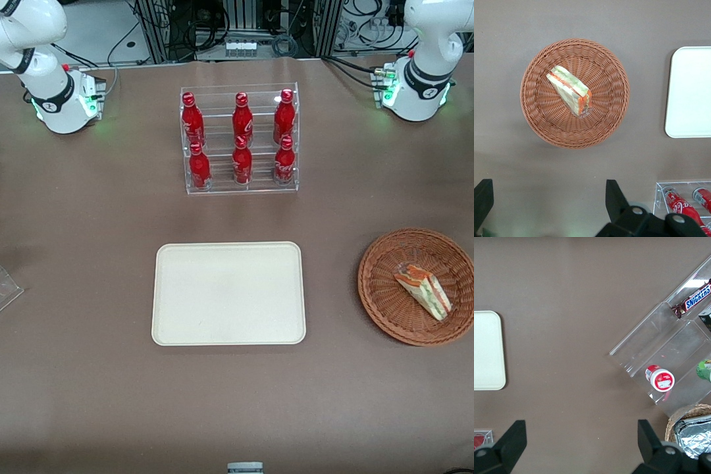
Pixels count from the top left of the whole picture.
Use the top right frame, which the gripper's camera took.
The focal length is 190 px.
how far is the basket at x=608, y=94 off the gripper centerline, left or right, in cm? right: 14.0
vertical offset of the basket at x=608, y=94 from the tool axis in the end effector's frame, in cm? up: 6.4
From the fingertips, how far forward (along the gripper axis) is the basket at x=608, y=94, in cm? 40.6
